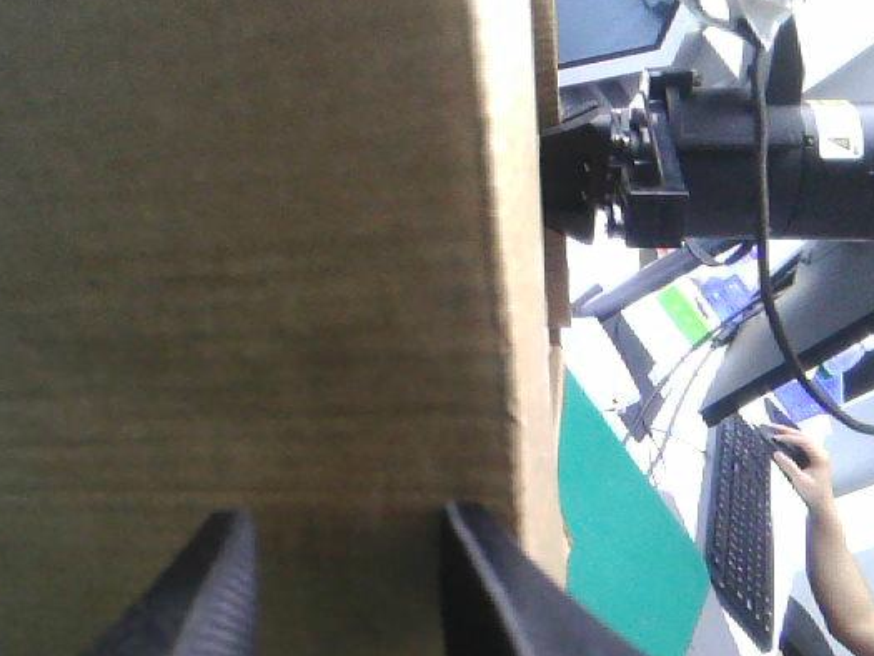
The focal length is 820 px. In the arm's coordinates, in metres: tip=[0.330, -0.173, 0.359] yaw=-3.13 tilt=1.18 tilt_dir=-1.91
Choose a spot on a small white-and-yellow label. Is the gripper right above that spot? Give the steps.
Small white-and-yellow label: pixel (839, 134)
Going straight down, the gripper lands at: (350, 566)
Offset right in the picture ≈ 0.224 m
Offset up in the picture ≈ 0.232 m
Picture right, in the arm's axes = (cos(yaw), sin(yaw)) = (cos(-3.13), sin(-3.13)) = (-1.000, -0.012)
Picture up, in the arm's axes = (-sin(yaw), cos(yaw)) = (0.012, -1.000)
Move = offset right × picture right + offset up × picture up = 0.224 × (-1.000, -0.012) + 0.232 × (0.012, -1.000) = (-0.221, -0.235) m
Target = tip + move = (0.330, -0.173) + (-0.221, -0.235) = (0.109, -0.408) m
Distance to move = √((-0.221)² + (-0.235)²) = 0.323 m
Lined up (within 0.02 m)? 0.323 ≥ 0.02, so no
